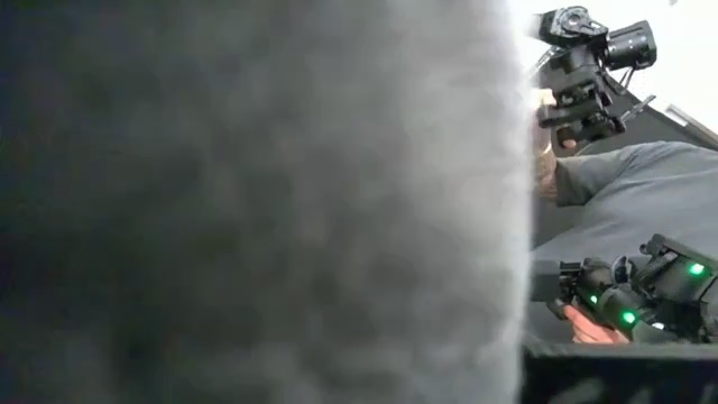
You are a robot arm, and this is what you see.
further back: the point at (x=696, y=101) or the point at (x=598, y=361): the point at (x=696, y=101)
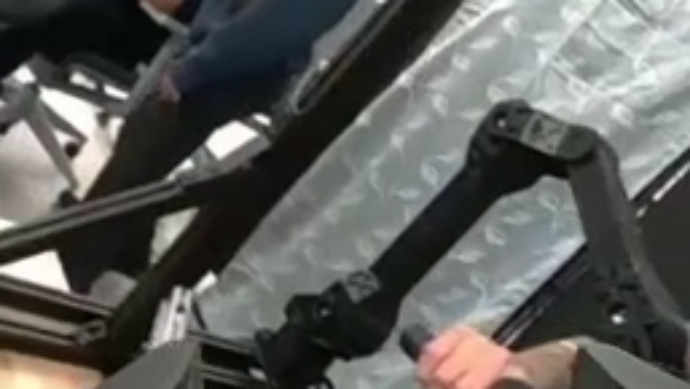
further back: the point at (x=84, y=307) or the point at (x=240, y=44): the point at (x=240, y=44)
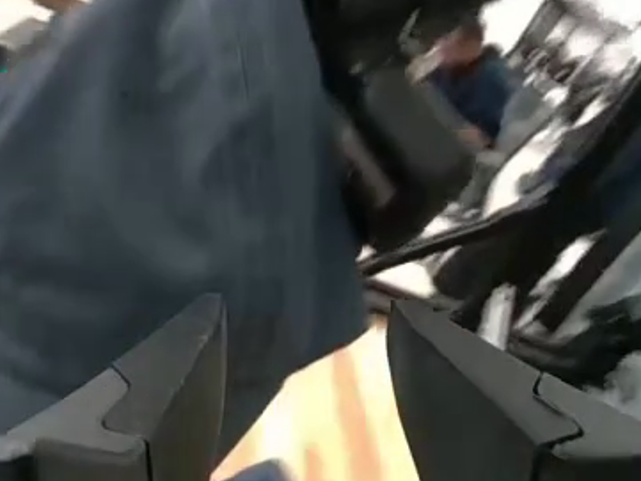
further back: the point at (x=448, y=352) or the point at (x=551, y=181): the point at (x=551, y=181)
